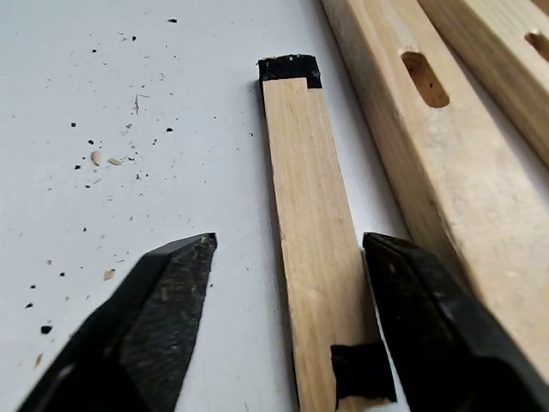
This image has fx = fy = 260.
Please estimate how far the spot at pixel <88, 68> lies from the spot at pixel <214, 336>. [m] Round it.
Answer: Just about 0.14 m.
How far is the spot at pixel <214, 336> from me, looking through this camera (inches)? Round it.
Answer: It's 3 in away.
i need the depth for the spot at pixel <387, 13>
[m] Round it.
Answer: Approximately 0.12 m.
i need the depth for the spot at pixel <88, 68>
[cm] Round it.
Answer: About 13 cm.
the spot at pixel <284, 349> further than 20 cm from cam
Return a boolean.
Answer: False
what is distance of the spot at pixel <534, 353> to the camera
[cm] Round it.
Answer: I'd say 6 cm.
